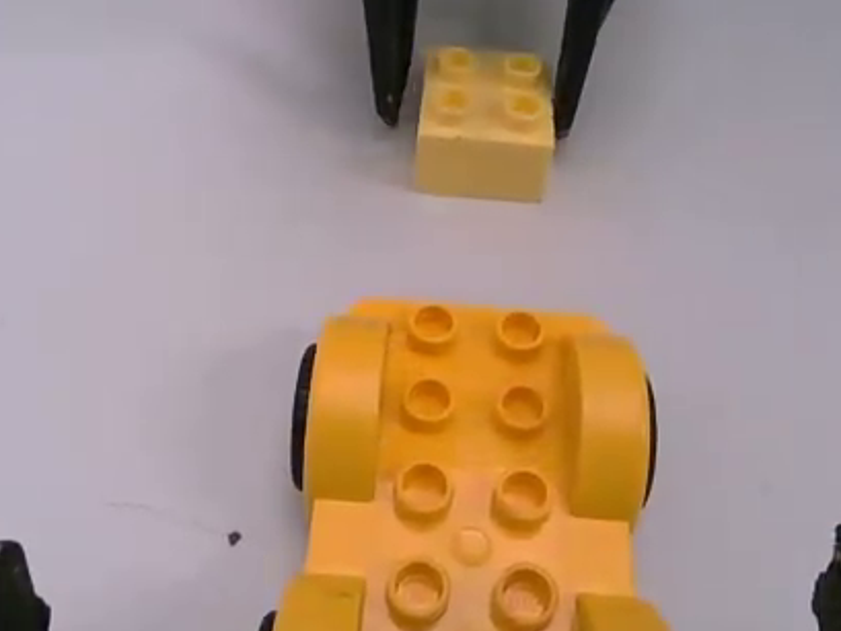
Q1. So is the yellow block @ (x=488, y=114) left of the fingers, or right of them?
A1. Right, that's it.

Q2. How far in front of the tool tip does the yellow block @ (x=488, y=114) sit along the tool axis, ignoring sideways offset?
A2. Approx. 12.4 cm.

